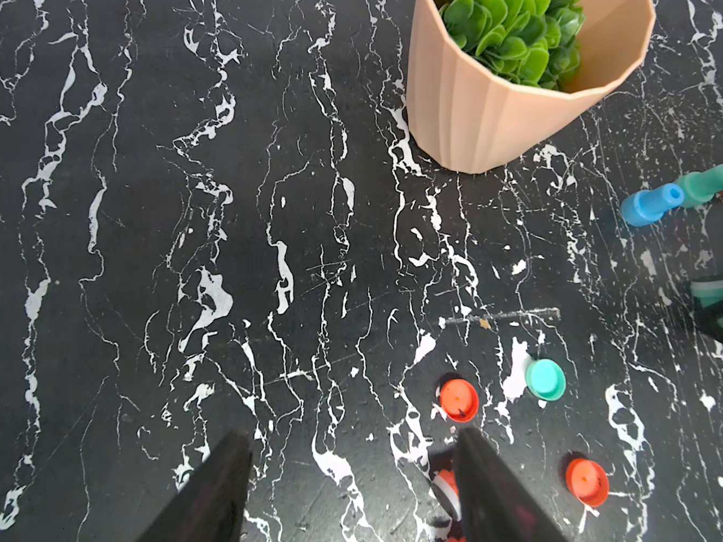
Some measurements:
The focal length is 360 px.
Input: Image-frame direction for moving the red cap at x=459, y=399 into line with the gripper: left or right?
Output: left
Input: Which side should the gripper move toward to decrease its distance from the teal cap at x=546, y=379?
Output: right
